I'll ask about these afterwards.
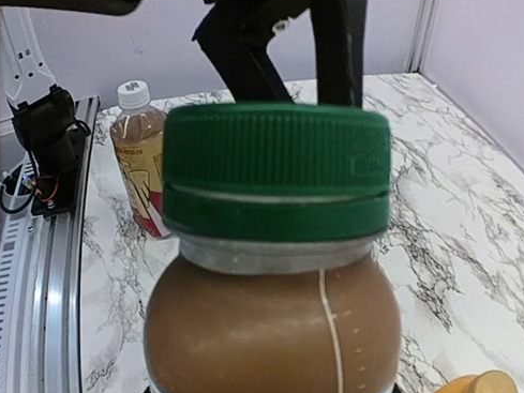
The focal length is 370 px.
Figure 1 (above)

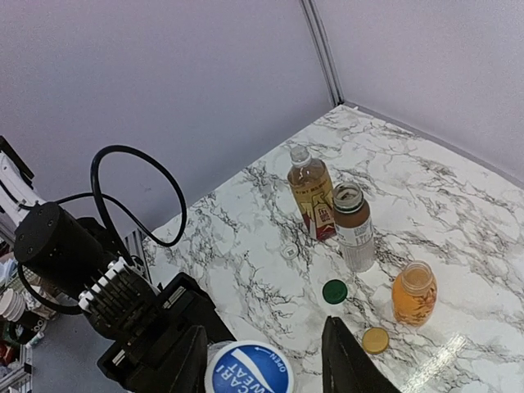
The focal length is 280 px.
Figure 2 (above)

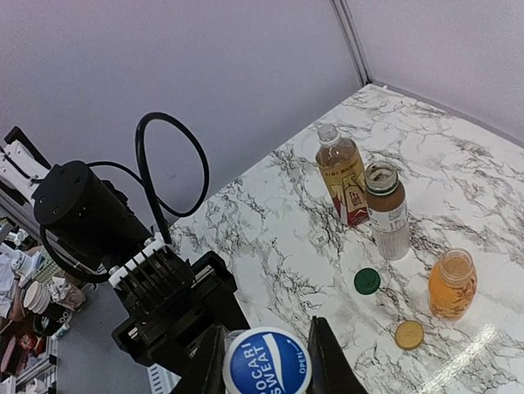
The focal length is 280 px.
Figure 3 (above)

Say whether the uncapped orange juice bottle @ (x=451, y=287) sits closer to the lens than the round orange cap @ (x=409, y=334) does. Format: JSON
{"estimate": true}
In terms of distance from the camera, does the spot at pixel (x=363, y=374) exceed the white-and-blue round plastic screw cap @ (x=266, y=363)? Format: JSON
{"estimate": true}
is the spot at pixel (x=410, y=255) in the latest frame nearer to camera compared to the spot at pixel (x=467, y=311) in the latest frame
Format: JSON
{"estimate": false}
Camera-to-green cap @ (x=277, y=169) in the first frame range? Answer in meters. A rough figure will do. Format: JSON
{"estimate_m": 0.05}
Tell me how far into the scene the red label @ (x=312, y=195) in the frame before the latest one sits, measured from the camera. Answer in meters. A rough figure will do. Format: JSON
{"estimate_m": 0.43}
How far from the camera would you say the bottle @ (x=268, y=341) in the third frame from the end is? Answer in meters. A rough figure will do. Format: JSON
{"estimate_m": 0.05}
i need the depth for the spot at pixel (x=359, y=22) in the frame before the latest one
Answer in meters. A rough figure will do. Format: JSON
{"estimate_m": 0.57}
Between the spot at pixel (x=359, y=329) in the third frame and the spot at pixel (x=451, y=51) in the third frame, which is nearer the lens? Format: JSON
{"estimate": "spot at pixel (x=359, y=329) in the third frame"}
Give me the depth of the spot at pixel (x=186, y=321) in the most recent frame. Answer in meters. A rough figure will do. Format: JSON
{"estimate_m": 0.18}
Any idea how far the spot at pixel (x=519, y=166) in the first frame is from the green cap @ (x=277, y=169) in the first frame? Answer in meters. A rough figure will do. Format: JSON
{"estimate_m": 0.71}
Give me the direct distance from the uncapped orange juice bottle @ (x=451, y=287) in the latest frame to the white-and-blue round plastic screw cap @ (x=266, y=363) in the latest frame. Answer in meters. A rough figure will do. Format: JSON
{"estimate_m": 0.26}
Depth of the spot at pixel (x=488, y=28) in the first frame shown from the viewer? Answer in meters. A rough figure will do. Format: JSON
{"estimate_m": 0.58}
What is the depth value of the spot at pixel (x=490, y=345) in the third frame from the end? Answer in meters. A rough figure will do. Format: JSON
{"estimate_m": 0.33}
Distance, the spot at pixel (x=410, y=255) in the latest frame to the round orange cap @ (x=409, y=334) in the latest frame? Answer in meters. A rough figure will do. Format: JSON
{"estimate_m": 0.12}
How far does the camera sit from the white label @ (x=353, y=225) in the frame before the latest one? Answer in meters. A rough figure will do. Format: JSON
{"estimate_m": 0.35}
